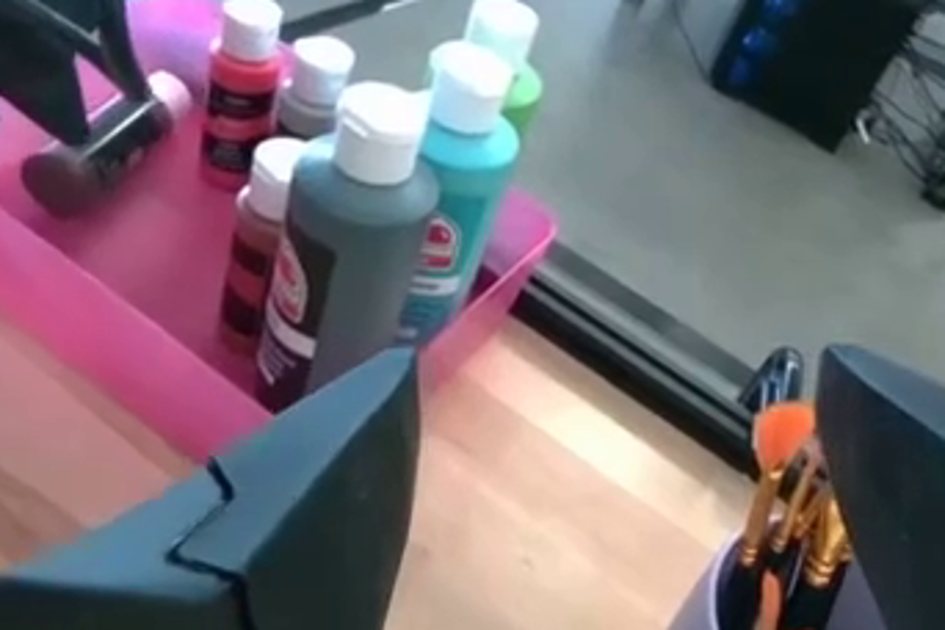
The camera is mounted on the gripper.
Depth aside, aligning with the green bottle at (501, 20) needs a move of 3.3 cm to the left and 1.0 cm up.
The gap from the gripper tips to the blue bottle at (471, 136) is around 23.0 cm.
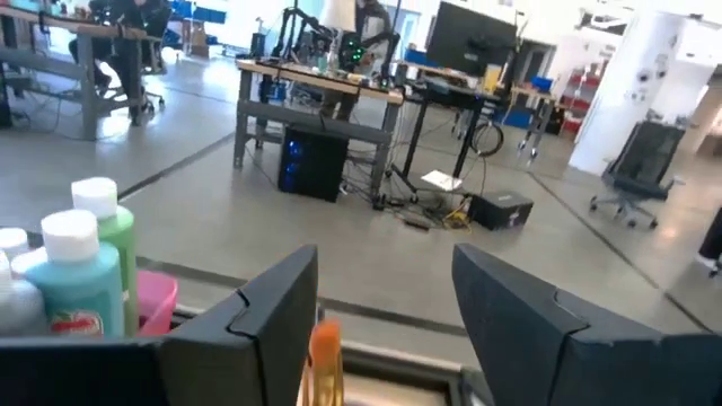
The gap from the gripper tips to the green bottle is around 26.0 cm.
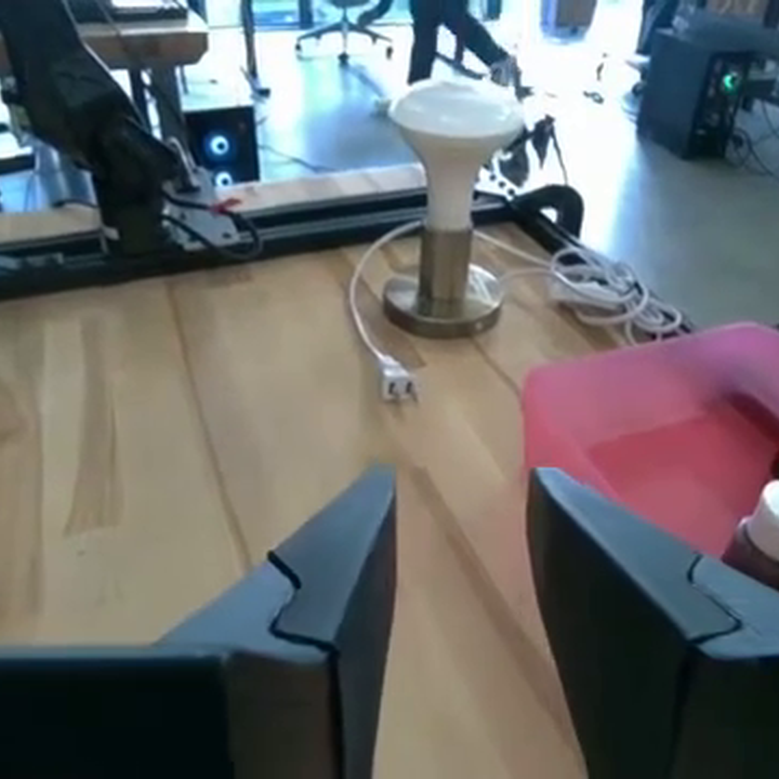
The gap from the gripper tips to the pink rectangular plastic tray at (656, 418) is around 38.6 cm.
